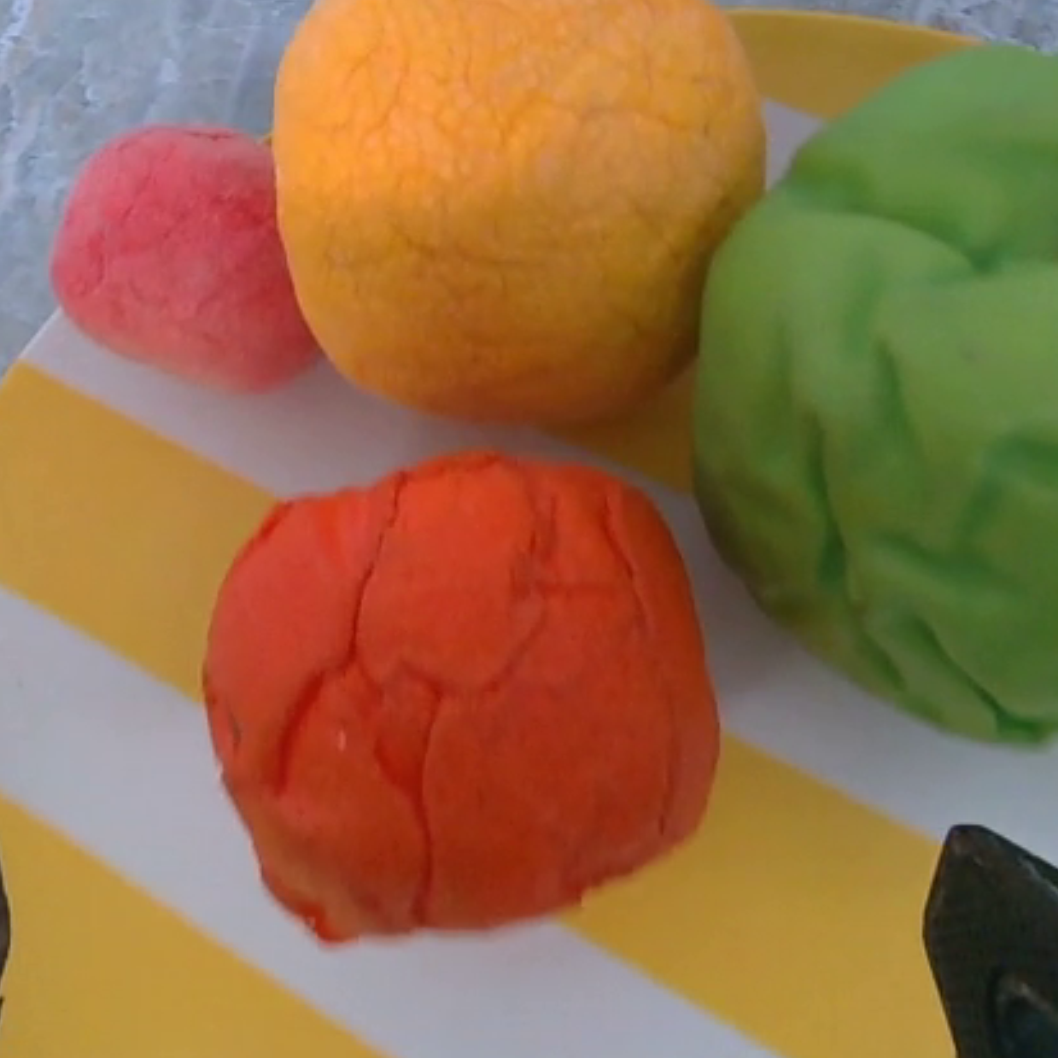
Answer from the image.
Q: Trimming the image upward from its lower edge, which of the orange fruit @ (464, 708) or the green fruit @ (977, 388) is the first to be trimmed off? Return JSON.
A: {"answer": "the orange fruit"}
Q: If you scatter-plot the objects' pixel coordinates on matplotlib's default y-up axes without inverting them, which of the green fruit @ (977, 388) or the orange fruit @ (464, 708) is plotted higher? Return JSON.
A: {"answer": "the orange fruit"}
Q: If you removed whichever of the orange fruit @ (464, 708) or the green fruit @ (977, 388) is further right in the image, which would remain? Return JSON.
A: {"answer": "the orange fruit"}
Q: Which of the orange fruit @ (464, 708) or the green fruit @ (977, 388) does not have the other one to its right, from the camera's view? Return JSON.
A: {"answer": "the green fruit"}
